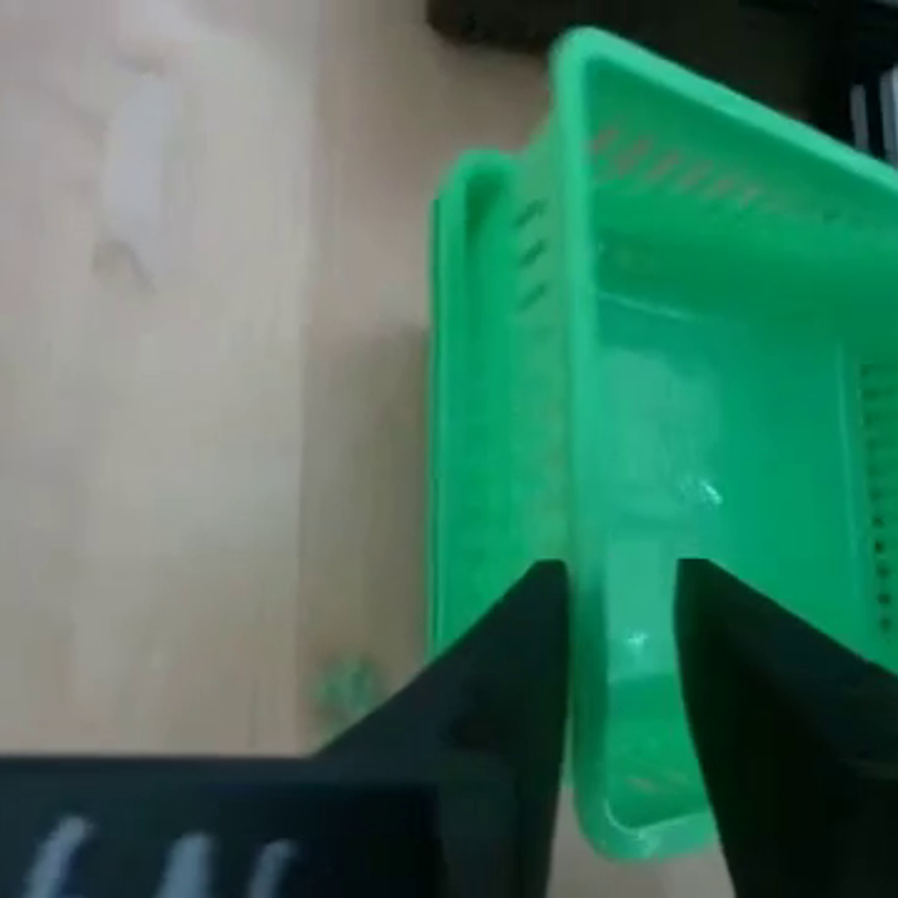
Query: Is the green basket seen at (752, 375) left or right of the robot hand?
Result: Right, that's it.
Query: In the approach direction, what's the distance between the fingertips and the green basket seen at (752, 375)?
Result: It's 10.8 cm.
